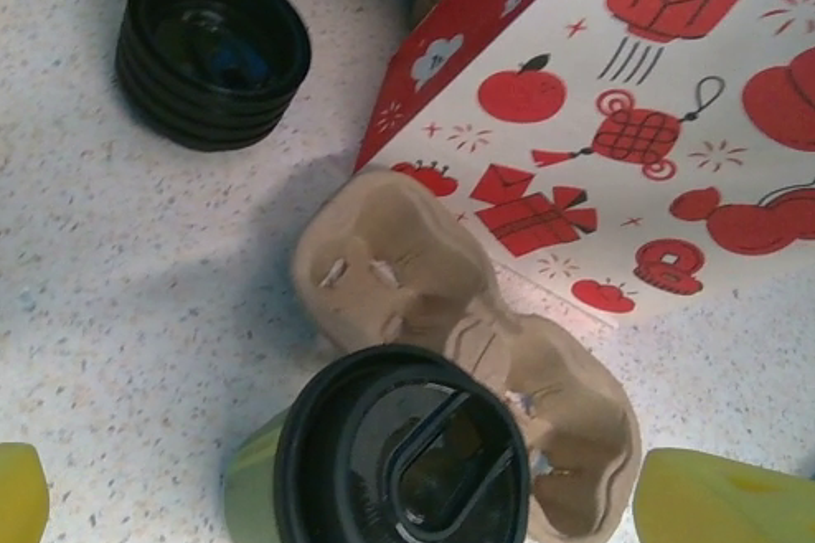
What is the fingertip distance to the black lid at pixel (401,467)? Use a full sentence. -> Measured at the fingertips, my distance to the black lid at pixel (401,467) is 4 in.
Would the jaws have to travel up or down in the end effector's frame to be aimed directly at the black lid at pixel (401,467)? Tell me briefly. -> Move down.
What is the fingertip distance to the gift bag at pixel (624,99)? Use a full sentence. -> Measured at the fingertips, my distance to the gift bag at pixel (624,99) is 10 in.
